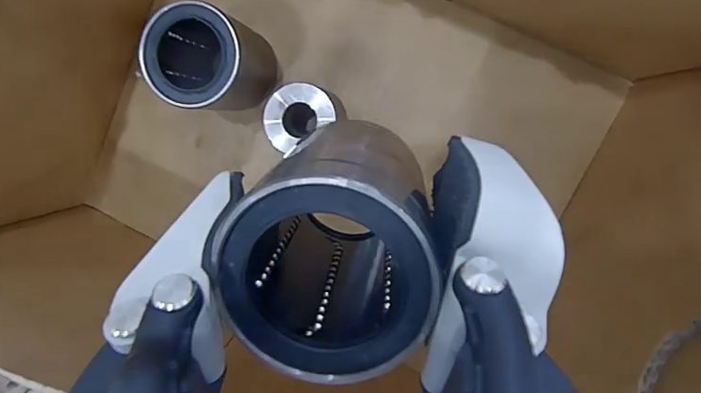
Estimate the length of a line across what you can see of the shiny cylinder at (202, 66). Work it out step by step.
Physical span ~ 4.9 cm
Opposite edges: (179, 105), (232, 18)
Span in the image = sqrt((232 - 179)**2 + (105 - 18)**2) = 102 px
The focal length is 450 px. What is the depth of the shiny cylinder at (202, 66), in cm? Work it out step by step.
Distance from the camera = focal length * physical span / span in the image = 450 * 4.9 / 102 = 21.6 cm
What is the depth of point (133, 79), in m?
0.291
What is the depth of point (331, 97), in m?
0.239
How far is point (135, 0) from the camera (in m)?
0.266
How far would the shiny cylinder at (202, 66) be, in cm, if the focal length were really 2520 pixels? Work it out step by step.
Distance from the camera = focal length * physical span / span in the image = 2520 * 4.9 / 102 = 121.1 cm
